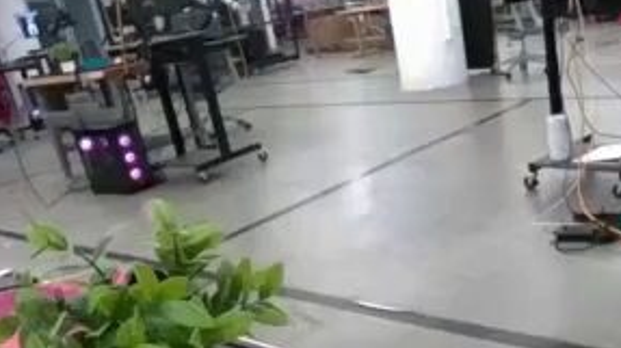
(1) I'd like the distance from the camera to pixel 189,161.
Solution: Pixel 189,161 sits about 581.2 centimeters away.
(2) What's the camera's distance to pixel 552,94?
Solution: Roughly 378.2 centimeters.
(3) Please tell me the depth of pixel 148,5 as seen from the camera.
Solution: Pixel 148,5 sits about 554.9 centimeters away.
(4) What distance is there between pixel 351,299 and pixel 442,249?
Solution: Roughly 57.1 centimeters.
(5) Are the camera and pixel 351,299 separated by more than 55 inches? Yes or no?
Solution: Yes
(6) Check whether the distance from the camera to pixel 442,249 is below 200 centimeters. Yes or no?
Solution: No
